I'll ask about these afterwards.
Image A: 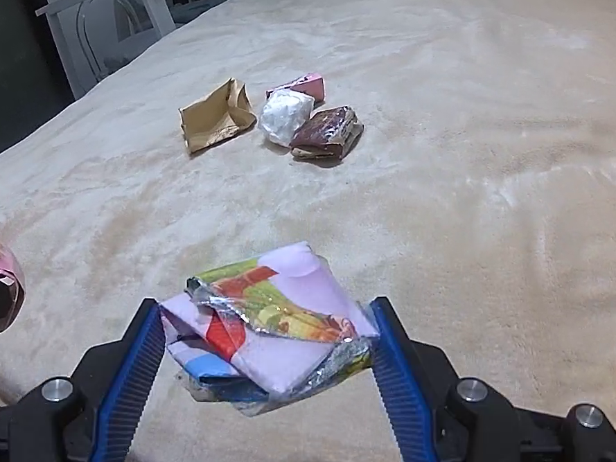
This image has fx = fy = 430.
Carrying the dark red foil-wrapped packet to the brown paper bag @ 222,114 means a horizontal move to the left in the frame.
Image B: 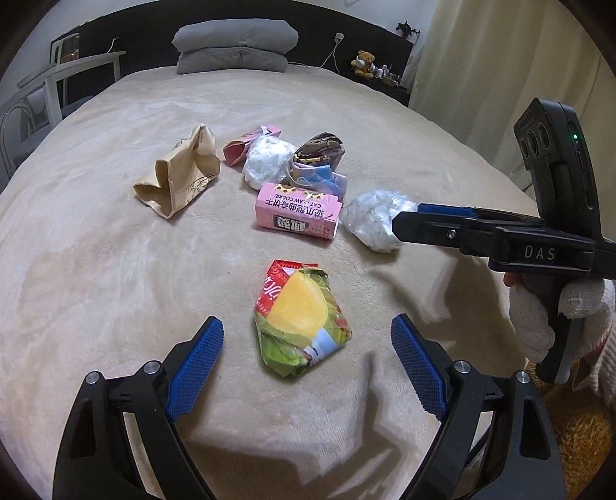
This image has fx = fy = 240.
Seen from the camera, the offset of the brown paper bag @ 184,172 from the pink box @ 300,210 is 9.8 centimeters to the left, 3.7 centimeters up and 0.2 centimeters back.
